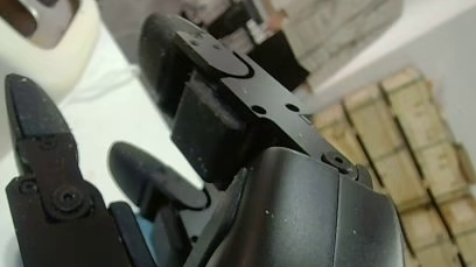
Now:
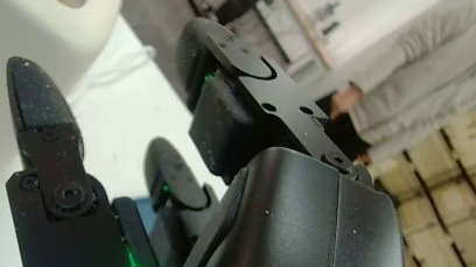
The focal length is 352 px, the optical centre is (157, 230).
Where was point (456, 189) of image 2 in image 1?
[425, 216]
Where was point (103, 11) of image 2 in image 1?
[79, 45]
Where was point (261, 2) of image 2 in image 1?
[252, 22]
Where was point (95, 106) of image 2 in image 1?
[74, 121]
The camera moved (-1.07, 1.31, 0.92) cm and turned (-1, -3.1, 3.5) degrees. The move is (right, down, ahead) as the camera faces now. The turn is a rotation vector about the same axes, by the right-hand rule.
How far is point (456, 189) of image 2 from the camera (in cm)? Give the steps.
In image 1: (425, 216)
Lens distortion: small
With the camera's turn undone = (425, 216) rotated by (1, 3.1, -3.5) degrees = (455, 191)
Parallax in y = 191 - 189 = 2 px, too small to triangulate
Depth by eye ≈ 268.2 cm
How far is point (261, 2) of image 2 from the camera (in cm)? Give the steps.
In image 1: (252, 22)
Lens distortion: small
With the camera's turn undone = (252, 22) rotated by (1, 3.1, -3.5) degrees = (260, 4)
Parallax in y = 4 - 2 = 2 px, too small to triangulate
Depth by eye ≈ 321.0 cm
